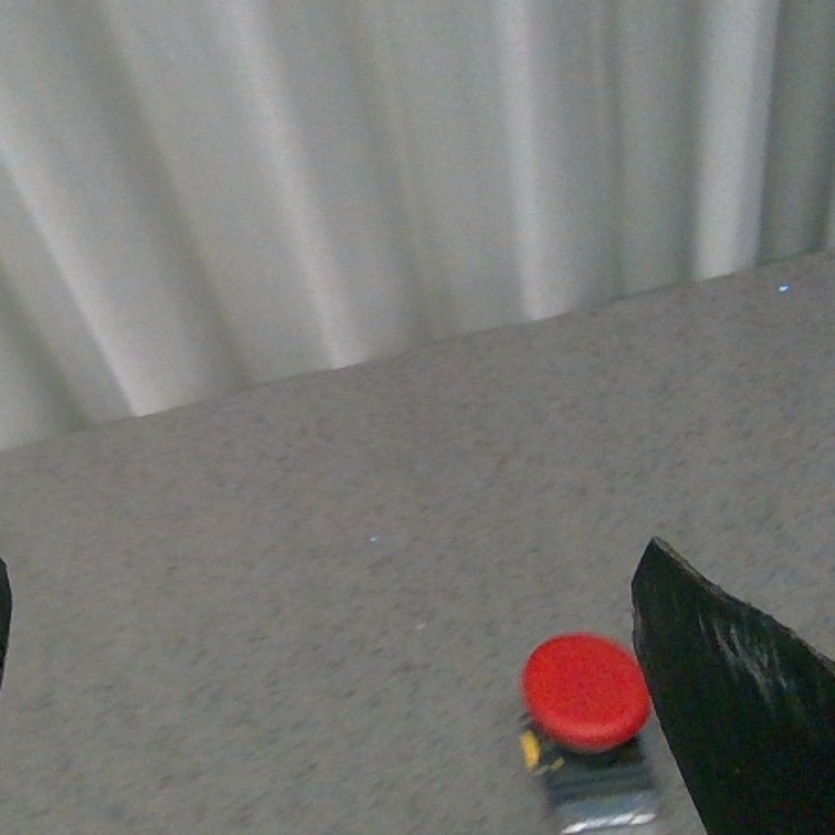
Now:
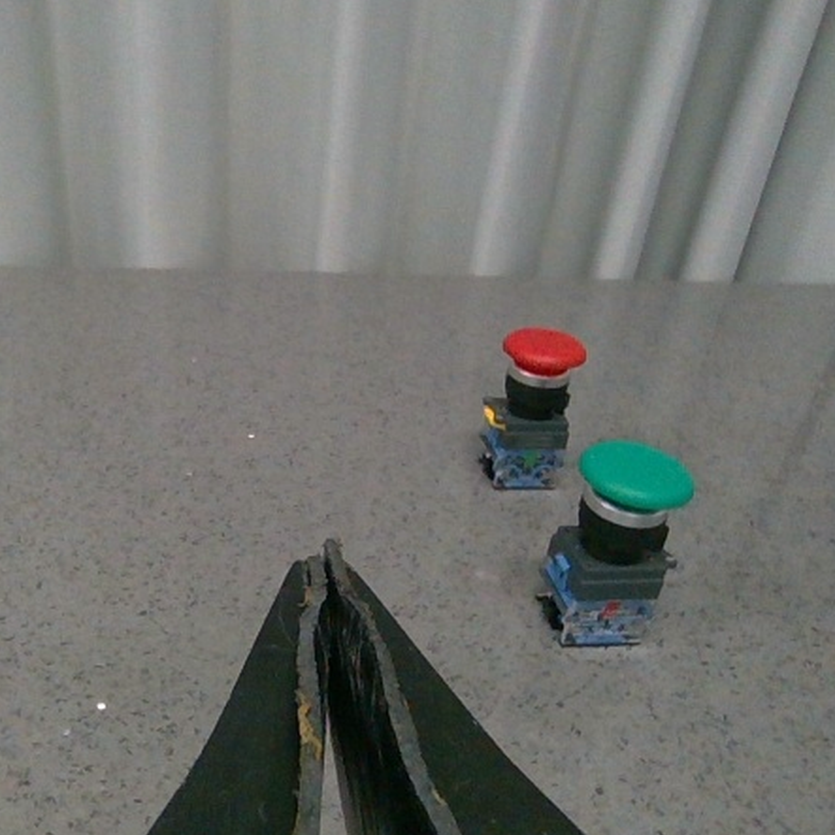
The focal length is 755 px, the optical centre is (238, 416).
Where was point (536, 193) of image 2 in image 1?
[586, 199]
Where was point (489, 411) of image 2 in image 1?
[531, 744]
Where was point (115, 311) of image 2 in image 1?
[108, 512]
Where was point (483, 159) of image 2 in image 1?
[502, 182]
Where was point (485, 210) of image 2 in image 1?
[523, 239]
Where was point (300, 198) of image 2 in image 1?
[289, 293]
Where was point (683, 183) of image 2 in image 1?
[800, 118]
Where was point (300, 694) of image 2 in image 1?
on the gripper
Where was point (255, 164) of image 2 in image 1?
[224, 270]
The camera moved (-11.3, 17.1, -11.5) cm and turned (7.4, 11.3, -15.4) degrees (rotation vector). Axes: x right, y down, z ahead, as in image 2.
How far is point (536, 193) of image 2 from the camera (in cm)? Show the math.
Same point in image 1: (586, 199)
Lens distortion: small
Corrected for the turn = (586, 199) rotated by (-7.4, -11.3, 15.4) degrees = (443, 383)
Shift in y = 383 − 193 = 190 px
Pixels from centre = 383 − 416 = -33 px
Depth = (focal length × move down − pixels from centre × move ahead) / shift = (755 × 17.1 − (-33) × (-11.5)) / 190 = (12910.5 − 379.5) / 190 = 12531 / 190 = 66.0 cm
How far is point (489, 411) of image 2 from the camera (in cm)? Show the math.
Same point in image 1: (531, 744)
Lens distortion: small
Corrected for the turn = (531, 744) rotated by (-7.4, -11.3, 15.4) degrees = (275, 898)
Shift in y = 898 − 411 = 487 px
Pixels from centre = 898 − 416 = 482 px
Depth = (focal length × move down − pixels from centre × move ahead) / shift = (755 × 17.1 − 482 × (-11.5)) / 487 = (12910.5 − (-5543)) / 487 = 18453.5 / 487 = 37.9 cm
